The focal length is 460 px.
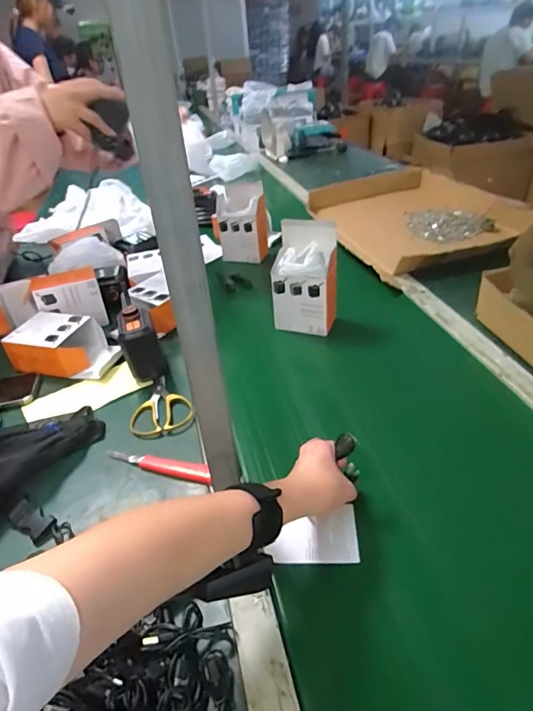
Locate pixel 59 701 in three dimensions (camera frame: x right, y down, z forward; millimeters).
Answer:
(-147, 246, 325)

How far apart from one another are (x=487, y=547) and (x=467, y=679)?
0.139 metres

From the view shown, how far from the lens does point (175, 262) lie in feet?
1.052

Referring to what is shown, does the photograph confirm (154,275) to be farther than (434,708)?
Yes

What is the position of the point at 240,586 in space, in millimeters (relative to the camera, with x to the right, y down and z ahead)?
(-21, 185, 365)

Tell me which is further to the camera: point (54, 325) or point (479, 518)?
point (54, 325)

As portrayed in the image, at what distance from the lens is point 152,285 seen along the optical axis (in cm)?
86.3

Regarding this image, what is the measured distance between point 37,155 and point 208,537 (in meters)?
0.686

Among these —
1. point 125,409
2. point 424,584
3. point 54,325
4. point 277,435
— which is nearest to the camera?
point 424,584

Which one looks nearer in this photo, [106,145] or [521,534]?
[521,534]

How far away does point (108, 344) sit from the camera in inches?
32.52

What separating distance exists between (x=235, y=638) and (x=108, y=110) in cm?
78.7

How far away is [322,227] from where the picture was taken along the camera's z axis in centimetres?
74.3

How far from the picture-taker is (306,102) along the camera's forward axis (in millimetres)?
2074

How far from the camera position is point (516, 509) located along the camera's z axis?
0.534m

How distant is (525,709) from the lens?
1.339 feet

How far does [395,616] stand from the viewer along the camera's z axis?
18.52 inches

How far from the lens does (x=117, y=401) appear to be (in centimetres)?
68.9

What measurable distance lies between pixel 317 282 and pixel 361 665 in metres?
0.519

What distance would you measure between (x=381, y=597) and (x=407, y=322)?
467 mm

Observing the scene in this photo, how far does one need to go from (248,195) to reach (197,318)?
2.669 feet

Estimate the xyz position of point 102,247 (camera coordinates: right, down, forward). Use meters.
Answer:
(-0.348, -0.229, 0.969)

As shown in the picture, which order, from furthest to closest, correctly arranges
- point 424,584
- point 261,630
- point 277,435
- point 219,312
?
point 219,312, point 277,435, point 424,584, point 261,630
